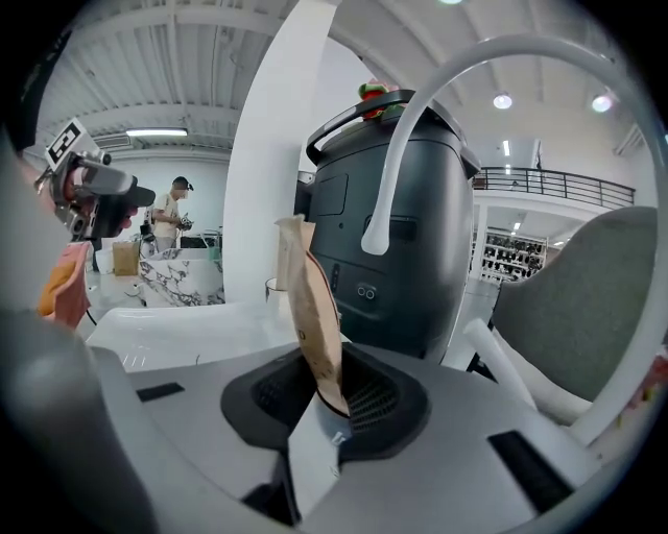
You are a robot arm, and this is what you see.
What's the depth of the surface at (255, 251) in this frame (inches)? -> Somewhere near 20.3 in.
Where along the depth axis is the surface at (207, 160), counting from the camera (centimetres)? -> It's about 271.1 cm away.
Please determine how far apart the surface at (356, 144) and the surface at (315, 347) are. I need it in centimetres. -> My estimate is 50.2 cm.
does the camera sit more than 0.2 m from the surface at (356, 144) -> yes
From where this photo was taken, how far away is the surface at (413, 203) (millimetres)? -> Roughly 297 mm.
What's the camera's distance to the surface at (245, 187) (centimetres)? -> 44.7 cm, roughly.
